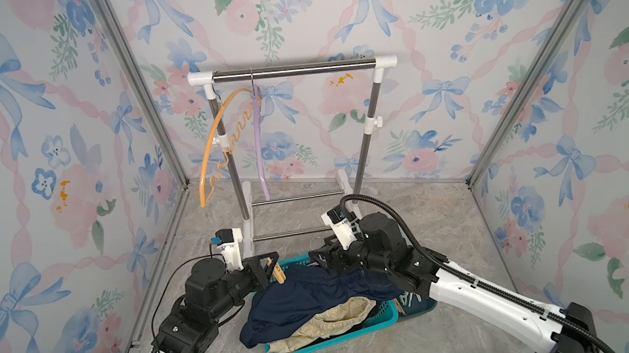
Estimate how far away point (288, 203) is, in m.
1.159
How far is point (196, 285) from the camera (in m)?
0.496
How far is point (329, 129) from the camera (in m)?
1.096
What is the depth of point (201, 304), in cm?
51.0
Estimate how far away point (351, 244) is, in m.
0.655
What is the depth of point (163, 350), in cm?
48.7
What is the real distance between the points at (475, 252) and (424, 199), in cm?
26.8
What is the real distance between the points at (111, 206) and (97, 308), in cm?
26.6
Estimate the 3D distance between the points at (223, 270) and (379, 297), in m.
0.445
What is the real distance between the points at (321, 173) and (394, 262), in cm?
73.5
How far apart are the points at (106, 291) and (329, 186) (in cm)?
80.9
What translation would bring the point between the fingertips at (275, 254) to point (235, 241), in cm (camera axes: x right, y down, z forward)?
-7.6, -3.7, -7.3
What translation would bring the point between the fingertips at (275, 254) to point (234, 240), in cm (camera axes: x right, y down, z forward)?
-7.9, -4.1, -7.3
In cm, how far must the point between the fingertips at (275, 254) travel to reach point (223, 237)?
13.6
